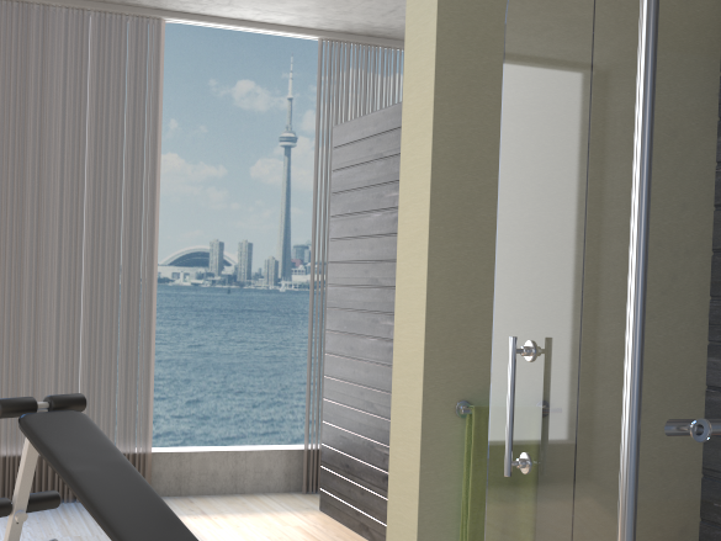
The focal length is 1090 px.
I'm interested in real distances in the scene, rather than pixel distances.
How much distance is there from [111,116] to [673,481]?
186 inches

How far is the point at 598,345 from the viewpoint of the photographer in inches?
82.3

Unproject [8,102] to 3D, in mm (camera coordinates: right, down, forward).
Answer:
(-1897, -900, 5937)

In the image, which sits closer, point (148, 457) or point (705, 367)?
point (705, 367)

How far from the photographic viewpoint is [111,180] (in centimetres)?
612

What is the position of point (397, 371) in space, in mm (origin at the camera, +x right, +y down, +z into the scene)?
(99, 271, 2918)

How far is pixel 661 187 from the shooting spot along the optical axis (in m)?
2.01

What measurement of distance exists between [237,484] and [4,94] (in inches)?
101

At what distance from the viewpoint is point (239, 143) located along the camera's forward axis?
36.3m

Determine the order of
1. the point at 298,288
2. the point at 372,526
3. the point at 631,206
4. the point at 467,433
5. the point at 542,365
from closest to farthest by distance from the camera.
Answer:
the point at 631,206 → the point at 542,365 → the point at 467,433 → the point at 372,526 → the point at 298,288

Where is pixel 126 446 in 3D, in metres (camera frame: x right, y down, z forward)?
(-1.32, 1.00, 6.14)

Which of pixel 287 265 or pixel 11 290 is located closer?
pixel 11 290

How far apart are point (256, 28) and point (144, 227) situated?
133 centimetres

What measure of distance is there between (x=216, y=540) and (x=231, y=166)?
31.6m

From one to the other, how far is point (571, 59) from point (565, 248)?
381 millimetres

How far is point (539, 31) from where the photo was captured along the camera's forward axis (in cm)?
235

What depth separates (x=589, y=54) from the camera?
217 cm

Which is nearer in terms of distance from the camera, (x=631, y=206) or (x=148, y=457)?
(x=631, y=206)

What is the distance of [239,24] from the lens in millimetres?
6343

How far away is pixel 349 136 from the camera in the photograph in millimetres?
5854

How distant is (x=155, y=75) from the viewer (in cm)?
623

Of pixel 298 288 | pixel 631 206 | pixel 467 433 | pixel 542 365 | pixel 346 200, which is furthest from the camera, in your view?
pixel 298 288

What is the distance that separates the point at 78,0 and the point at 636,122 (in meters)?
4.65
